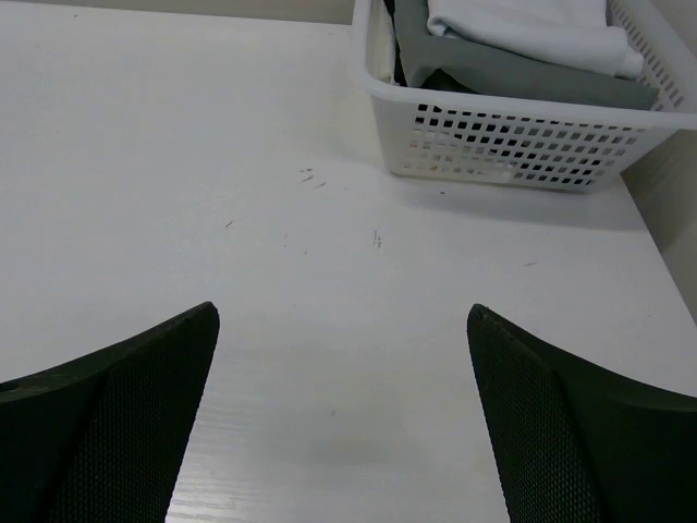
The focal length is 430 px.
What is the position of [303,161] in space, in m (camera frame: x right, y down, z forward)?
(-0.050, -0.087, 0.386)

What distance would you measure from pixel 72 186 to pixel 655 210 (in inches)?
20.24

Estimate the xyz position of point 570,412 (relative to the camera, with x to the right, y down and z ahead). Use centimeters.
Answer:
(3.8, 2.8, 7.6)

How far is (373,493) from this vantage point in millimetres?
229

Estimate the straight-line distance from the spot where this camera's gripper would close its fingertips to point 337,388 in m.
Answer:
0.129

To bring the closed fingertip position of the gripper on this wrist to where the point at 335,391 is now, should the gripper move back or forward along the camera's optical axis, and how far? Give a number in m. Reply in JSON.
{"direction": "forward", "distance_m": 0.112}

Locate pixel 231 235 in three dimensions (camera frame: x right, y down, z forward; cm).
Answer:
(-9.8, -1.7, 33.0)

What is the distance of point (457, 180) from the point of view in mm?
382

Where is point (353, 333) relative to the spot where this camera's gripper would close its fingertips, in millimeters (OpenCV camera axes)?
(3, 31, 136)

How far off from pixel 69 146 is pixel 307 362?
11.97 inches

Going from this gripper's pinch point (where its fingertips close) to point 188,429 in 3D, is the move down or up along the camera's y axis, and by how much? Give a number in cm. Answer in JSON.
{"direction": "down", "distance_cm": 3.1}

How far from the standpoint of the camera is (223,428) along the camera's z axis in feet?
0.802

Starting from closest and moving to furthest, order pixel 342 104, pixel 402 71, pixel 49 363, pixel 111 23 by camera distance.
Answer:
1. pixel 49 363
2. pixel 402 71
3. pixel 342 104
4. pixel 111 23

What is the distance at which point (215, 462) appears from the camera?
234 mm

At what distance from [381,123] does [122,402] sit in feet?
0.889

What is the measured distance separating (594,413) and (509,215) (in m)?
0.310

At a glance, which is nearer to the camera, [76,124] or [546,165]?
[546,165]

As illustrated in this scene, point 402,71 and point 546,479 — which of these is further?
point 402,71

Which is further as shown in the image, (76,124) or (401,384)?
(76,124)

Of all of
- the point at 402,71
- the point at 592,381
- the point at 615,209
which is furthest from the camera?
the point at 615,209

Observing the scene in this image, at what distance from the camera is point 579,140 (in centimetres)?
30.9

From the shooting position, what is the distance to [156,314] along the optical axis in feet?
0.938

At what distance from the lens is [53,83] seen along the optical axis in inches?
17.27

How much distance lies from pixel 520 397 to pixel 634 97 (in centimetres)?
30.5

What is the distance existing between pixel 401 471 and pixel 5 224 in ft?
1.113

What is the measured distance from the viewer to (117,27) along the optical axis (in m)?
0.514

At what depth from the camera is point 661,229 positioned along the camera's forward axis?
0.380 meters
